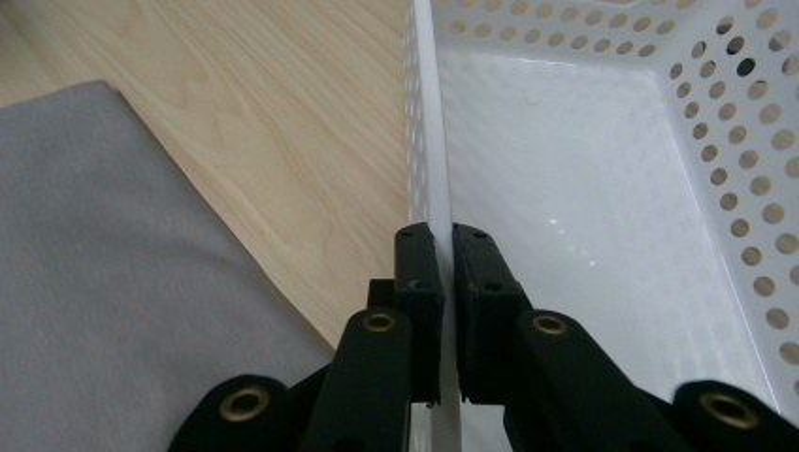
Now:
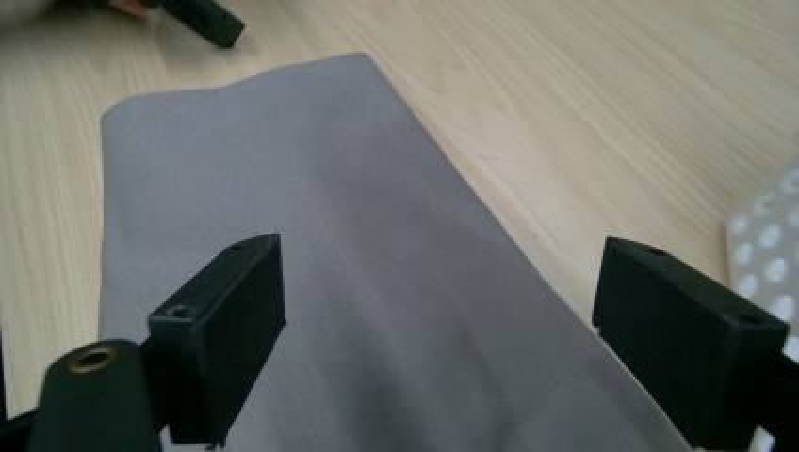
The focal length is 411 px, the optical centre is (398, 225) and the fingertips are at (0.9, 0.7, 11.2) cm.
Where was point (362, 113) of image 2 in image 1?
[83, 146]
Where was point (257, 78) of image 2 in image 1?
out of view
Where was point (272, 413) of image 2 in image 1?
out of view
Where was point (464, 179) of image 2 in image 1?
[196, 192]
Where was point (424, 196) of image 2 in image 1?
[141, 219]
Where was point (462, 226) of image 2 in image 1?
[180, 240]
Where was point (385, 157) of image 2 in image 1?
[101, 188]
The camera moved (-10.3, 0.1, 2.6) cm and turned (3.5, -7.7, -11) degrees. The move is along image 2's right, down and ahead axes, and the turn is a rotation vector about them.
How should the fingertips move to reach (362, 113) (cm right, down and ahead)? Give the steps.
Match in image 1: (83, 146)
Lens distortion: small
Without the rotation = (83, 146) rotated by (-3.5, 7.7, 11) degrees = (182, 129)
Disparity in x = 182 − 362 = -180 px
Pixels from centre = 182 − 398 = -216 px
Depth = (focal length × move right − pixels from centre × move ahead) / disparity = (411 × (-10.3) − (-216) × 2.6) / (-180) = (-4233.3 − (-561.6)) / (-180) = -3671.7 / (-180) = 20.4 cm
Right of the camera = (x − centre x) × depth / focal length = (362 − 398) × 20.4 / 411 = -1.8 cm
Down from the camera = (y − centre y) × depth / focal length = (113 − 225) × 20.4 / 411 = -5.6 cm
From the fingertips = (right, down, depth) − fingertips = (-1.8, -5.6, 20.4) − (0.9, 0.7, 11.2) = (-2.7, -6.3, 9.2) cm
Between the fingers? no
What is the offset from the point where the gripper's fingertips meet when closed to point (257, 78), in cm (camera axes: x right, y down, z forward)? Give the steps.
Match in image 1: out of view, so can't triangulate
Estimated depth ≈ 22.0 cm
Right of the camera = (x − centre x) × depth / focal length = (257 − 398) × 22.0 / 411 = -7.5 cm
Down from the camera = (y − centre y) × depth / focal length = (78 − 225) × 22.0 / 411 = -7.9 cm
From the fingertips = (right, down, depth) − fingertips = (-7.5, -7.9, 22.0) − (0.9, 0.7, 11.2) = (-8.4, -8.6, 10.8) cm
Between the fingers? no
